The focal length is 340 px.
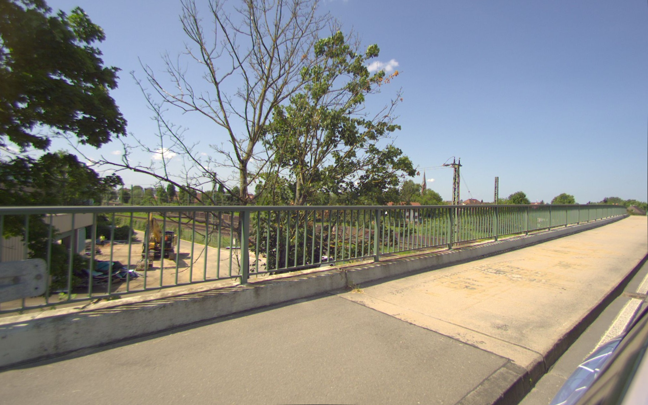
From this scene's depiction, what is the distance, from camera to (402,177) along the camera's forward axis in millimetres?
10208

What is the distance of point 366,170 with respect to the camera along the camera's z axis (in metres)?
10.5

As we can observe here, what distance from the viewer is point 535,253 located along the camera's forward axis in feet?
26.6

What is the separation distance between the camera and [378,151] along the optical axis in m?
8.96

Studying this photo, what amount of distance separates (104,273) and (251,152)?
30.9 meters

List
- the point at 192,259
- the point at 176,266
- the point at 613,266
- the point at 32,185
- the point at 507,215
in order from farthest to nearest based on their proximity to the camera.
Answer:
1. the point at 192,259
2. the point at 176,266
3. the point at 507,215
4. the point at 32,185
5. the point at 613,266

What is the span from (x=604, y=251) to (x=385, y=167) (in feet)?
20.2

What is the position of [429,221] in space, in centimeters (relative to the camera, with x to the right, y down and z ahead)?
(218, 44, 667)

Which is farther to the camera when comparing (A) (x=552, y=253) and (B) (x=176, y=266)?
(B) (x=176, y=266)

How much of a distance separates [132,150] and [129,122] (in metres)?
1.88

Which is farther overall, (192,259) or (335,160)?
(192,259)

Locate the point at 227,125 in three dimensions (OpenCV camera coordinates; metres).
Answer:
(-2.51, -1.92, 9.18)

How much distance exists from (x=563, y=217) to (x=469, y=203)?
27.3ft

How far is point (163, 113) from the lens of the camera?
678 centimetres

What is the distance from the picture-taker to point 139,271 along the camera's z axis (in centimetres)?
3472

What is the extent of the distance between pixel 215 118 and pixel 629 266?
9750 mm

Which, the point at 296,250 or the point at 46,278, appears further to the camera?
the point at 46,278

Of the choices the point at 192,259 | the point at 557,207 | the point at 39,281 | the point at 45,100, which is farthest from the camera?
the point at 192,259

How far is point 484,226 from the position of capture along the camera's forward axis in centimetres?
826

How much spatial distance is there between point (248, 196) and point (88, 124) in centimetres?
305

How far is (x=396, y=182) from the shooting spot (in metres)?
9.43

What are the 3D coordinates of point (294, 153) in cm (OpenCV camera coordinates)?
(-69, -119, 909)

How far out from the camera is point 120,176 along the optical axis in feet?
30.9
